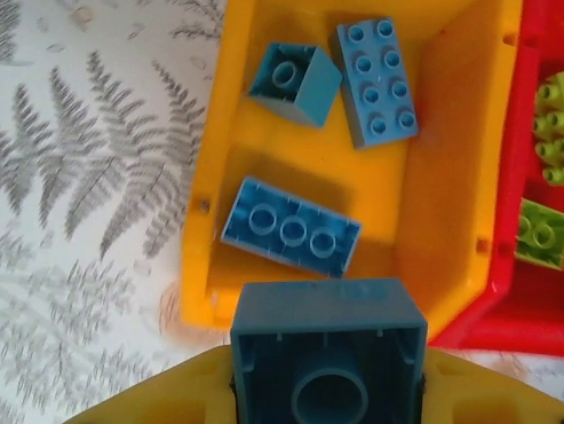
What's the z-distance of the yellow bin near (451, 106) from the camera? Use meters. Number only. 0.206
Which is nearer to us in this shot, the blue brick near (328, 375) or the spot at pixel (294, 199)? blue brick near (328, 375)
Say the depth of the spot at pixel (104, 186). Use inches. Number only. 9.0
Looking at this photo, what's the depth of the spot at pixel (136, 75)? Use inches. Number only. 9.1
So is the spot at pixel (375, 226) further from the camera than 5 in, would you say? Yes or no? yes
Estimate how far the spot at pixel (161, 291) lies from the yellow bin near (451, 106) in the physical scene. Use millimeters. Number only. 171
